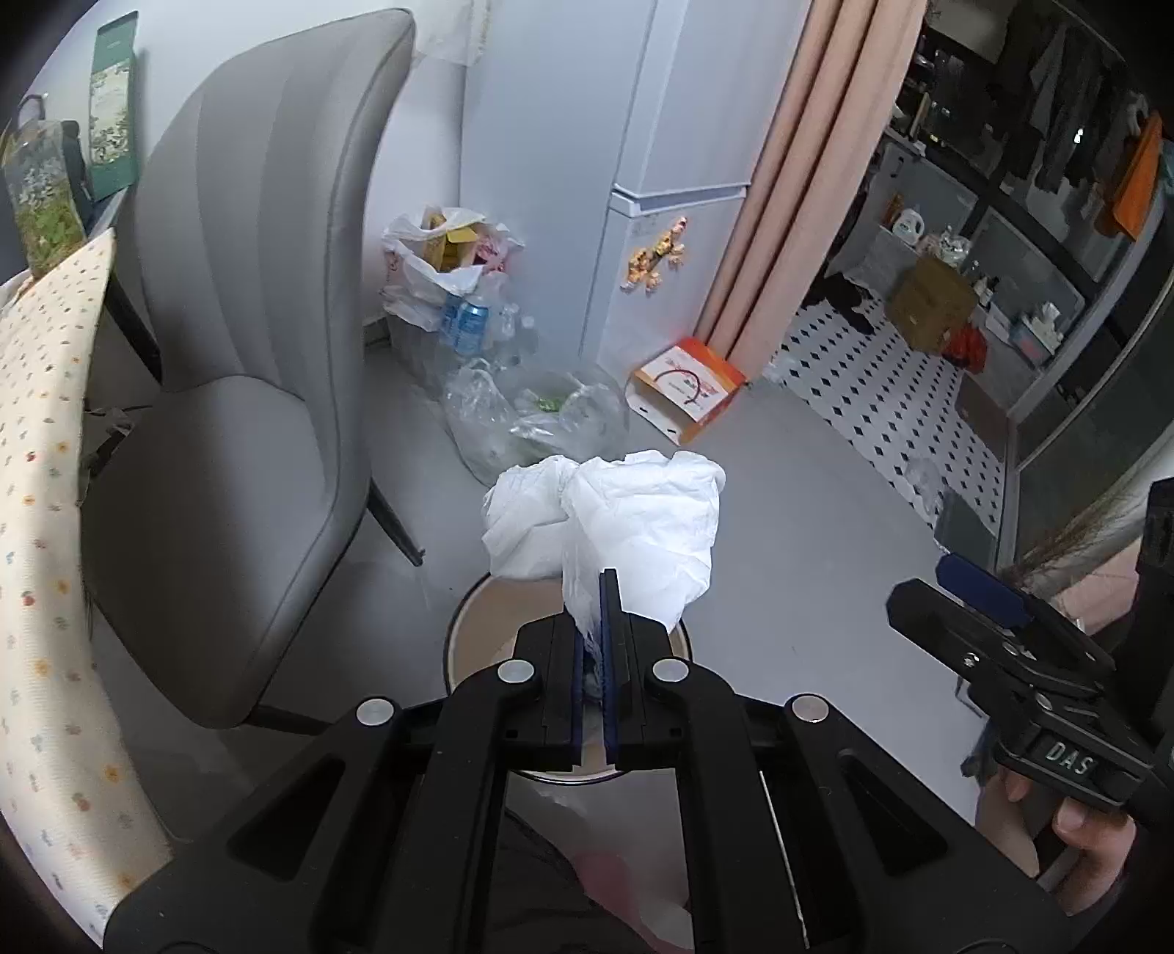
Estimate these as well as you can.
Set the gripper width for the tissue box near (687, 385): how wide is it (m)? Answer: About 0.220 metres
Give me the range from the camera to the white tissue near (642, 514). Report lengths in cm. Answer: About 13.7 centimetres
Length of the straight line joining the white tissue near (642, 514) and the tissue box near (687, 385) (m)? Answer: About 1.023 metres
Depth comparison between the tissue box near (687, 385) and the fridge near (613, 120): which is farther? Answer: The tissue box
